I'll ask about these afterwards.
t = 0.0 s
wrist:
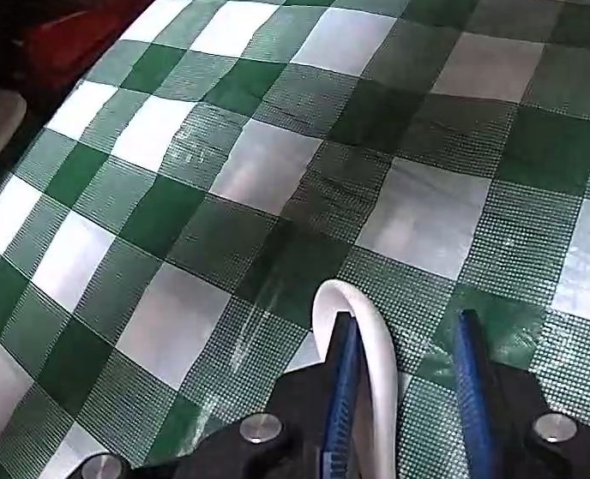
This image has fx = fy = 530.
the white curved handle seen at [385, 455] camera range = 4 inches.
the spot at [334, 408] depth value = 3 inches.
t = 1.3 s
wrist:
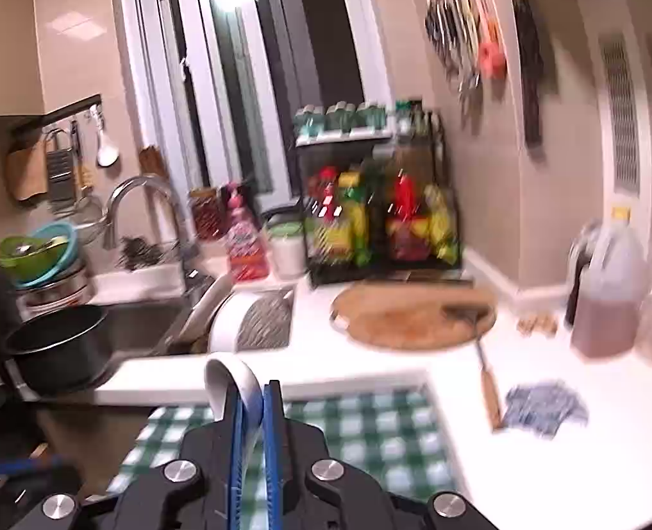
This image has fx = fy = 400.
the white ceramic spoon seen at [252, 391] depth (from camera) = 5 inches.
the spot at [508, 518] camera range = 12 inches.
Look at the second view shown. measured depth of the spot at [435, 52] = 35 inches.
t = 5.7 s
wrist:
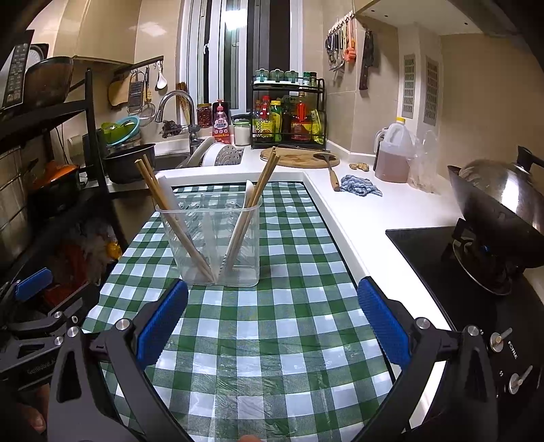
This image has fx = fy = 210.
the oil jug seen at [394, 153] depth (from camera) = 25 inches.
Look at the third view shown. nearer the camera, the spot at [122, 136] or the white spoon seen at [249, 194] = The white spoon seen at [249, 194].
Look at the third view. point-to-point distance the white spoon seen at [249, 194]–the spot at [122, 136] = 43 inches.
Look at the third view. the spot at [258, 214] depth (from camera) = 11 inches.
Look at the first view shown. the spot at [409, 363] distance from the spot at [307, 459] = 2 inches.
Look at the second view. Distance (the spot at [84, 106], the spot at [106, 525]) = 51 inches.
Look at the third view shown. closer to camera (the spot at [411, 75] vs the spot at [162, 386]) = The spot at [162, 386].
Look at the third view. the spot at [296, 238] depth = 18 inches.
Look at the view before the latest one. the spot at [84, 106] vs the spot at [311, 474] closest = The spot at [311, 474].
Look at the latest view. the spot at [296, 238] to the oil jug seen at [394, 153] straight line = 20 inches.
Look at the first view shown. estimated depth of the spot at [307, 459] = 3 inches.
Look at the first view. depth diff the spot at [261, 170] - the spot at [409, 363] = 2 inches.
